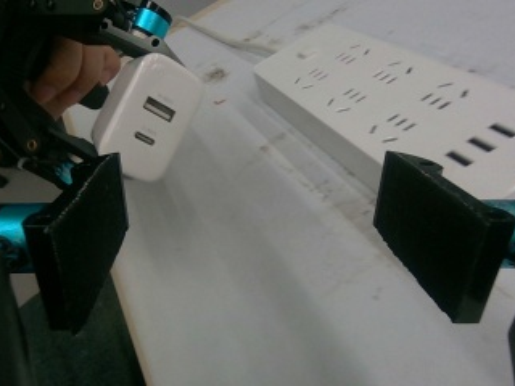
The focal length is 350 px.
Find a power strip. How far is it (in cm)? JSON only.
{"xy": [369, 98], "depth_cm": 23.0}
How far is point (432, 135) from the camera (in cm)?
19.2
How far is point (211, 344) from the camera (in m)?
0.191
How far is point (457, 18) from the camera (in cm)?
30.2
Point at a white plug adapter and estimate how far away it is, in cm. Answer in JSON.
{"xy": [147, 113], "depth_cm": 13.7}
